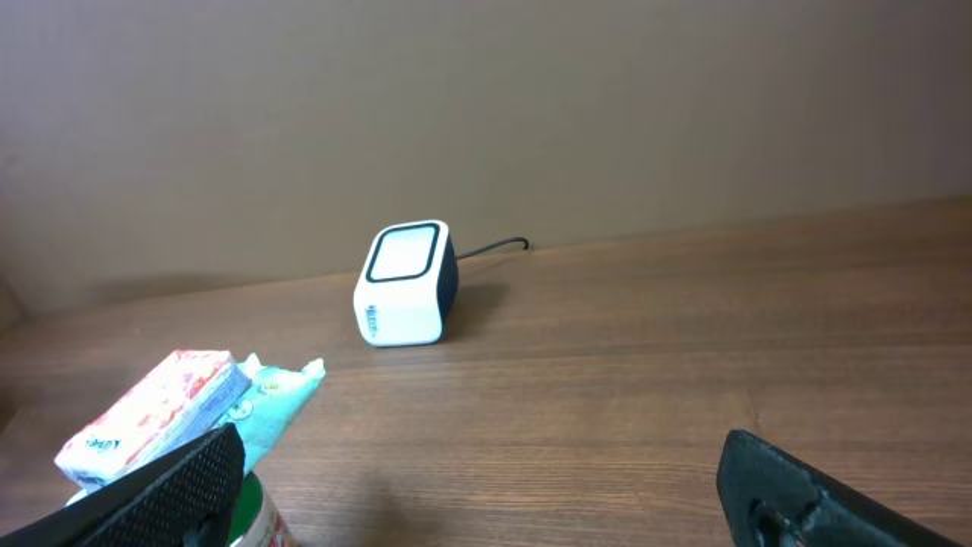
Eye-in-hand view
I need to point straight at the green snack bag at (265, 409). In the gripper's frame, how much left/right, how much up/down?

left 11.5 cm, down 10.2 cm

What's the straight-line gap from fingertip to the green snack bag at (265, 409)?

20.3 cm

